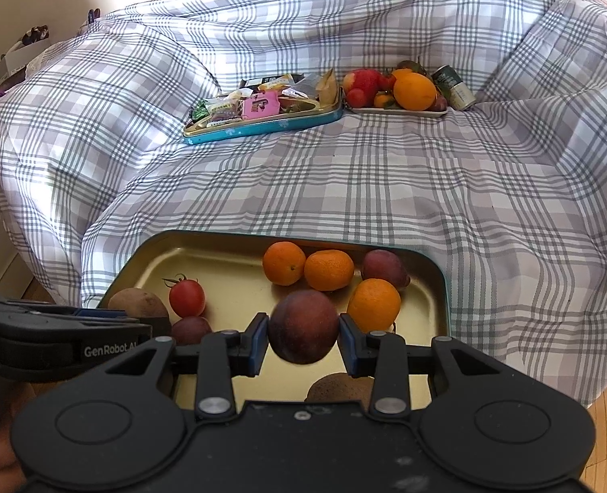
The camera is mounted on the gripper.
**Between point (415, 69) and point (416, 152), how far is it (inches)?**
Straight line: 8.7 in.

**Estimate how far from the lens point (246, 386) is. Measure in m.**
About 0.214 m from the camera.

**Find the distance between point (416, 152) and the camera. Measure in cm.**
37.2 cm, roughly.

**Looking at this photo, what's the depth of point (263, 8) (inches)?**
Somewhere near 19.4 in.

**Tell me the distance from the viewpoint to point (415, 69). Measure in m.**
Close to 0.455 m.

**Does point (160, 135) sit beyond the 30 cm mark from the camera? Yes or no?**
yes

